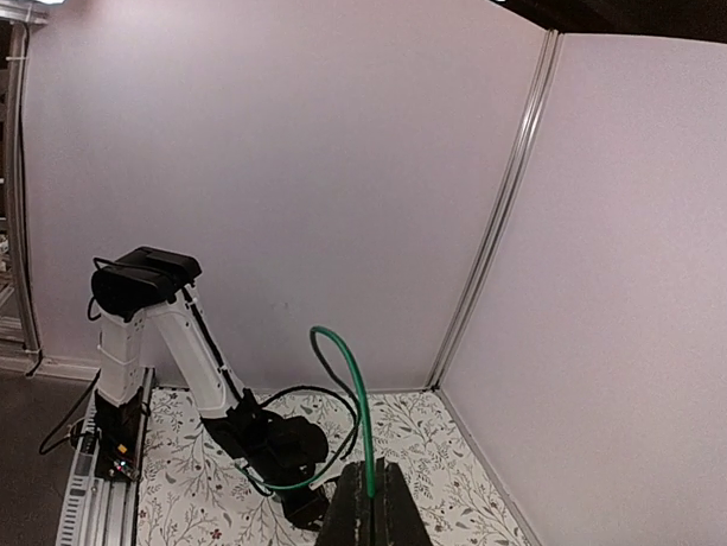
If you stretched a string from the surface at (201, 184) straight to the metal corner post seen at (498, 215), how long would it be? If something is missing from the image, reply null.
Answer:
64.3 cm
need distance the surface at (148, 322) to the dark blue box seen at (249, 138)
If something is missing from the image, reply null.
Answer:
null
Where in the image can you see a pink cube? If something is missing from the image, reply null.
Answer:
null
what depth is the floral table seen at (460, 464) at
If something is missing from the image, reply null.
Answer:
81.0 cm
